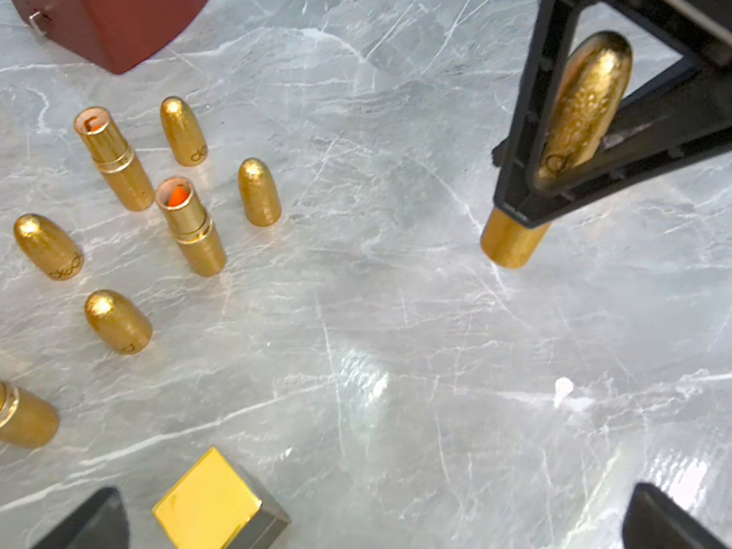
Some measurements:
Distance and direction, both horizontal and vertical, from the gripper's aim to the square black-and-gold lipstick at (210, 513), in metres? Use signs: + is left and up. [0.05, -0.05]
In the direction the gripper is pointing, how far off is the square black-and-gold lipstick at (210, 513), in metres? 0.03
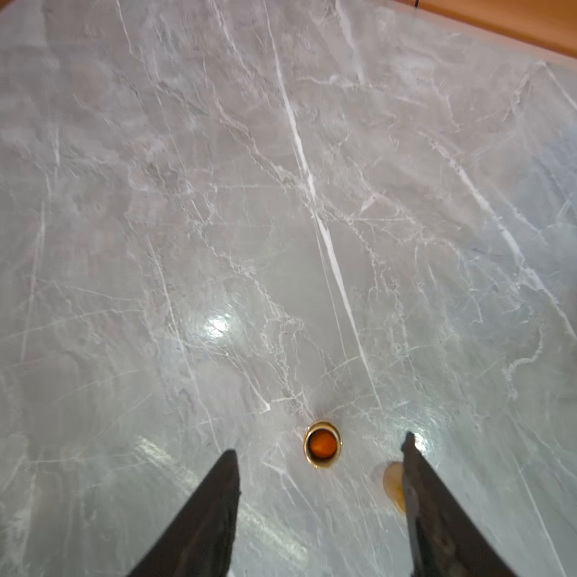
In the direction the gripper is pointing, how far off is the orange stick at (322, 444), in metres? 0.03
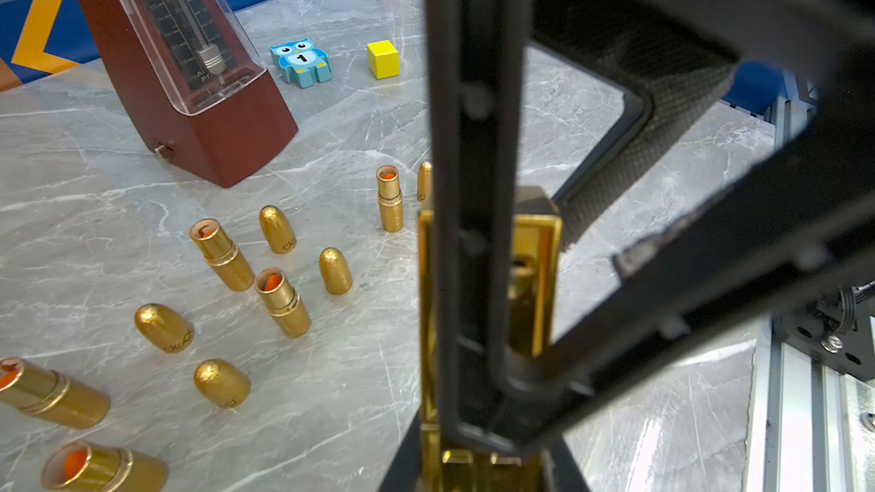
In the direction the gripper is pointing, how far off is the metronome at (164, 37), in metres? 0.21
